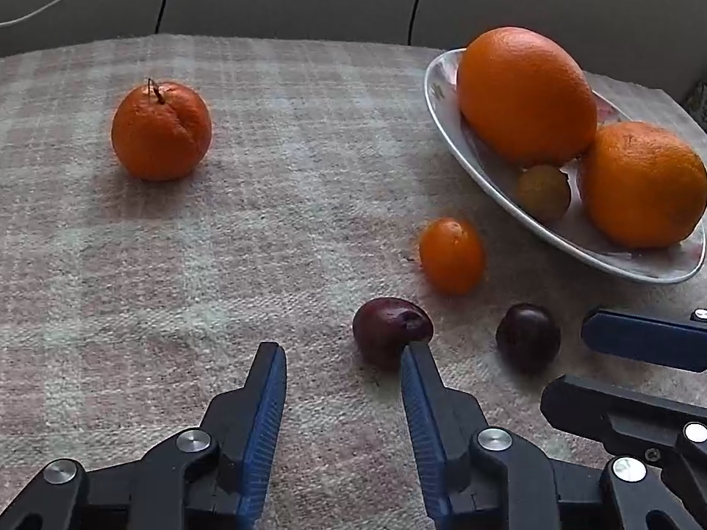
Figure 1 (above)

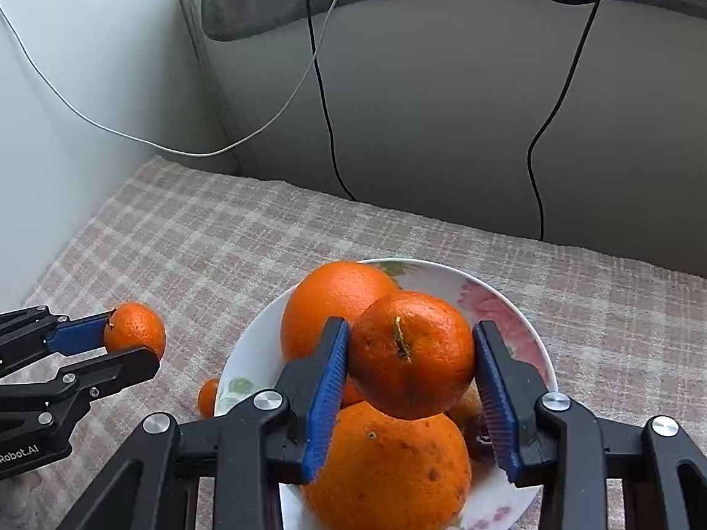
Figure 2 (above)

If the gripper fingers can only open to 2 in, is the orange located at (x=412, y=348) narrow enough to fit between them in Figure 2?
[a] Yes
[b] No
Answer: a
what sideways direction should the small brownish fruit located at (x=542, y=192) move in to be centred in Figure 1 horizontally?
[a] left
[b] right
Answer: a
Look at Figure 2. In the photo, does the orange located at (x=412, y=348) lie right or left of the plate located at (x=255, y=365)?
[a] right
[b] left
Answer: a
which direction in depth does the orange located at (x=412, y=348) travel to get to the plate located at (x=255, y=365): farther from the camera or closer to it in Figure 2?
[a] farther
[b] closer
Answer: a
